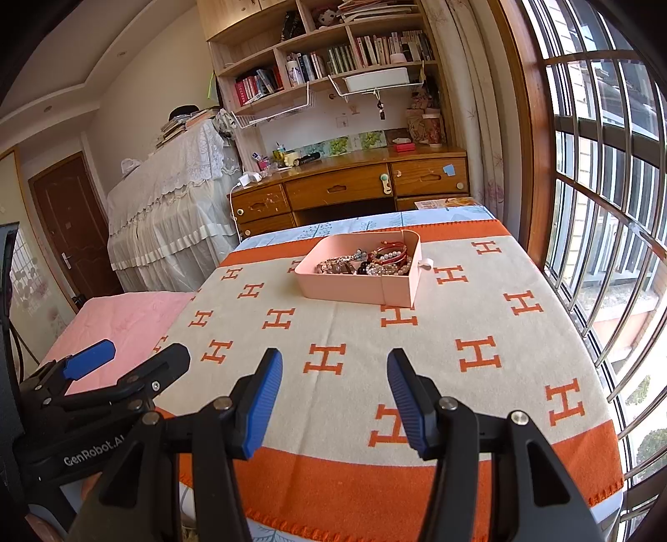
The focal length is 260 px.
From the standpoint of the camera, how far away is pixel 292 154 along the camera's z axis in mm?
1393

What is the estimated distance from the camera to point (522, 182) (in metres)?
0.669

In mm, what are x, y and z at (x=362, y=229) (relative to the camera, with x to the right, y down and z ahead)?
(64, -129, 559)

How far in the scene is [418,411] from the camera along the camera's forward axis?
7.2 centimetres

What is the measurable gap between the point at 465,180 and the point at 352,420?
1.045 meters

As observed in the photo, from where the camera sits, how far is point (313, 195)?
44.06 inches

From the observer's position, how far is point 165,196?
1277mm

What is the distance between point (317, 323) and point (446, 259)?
0.232 meters

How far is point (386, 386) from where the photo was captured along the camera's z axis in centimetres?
23.9

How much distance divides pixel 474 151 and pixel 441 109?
1.480ft

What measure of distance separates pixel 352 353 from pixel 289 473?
0.151m

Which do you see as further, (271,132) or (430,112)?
(271,132)

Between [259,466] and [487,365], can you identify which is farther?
[487,365]

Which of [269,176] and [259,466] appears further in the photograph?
[269,176]

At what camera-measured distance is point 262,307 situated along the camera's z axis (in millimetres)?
404

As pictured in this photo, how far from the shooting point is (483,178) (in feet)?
2.846

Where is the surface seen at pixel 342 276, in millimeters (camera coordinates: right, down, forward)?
(10, -14, 339)
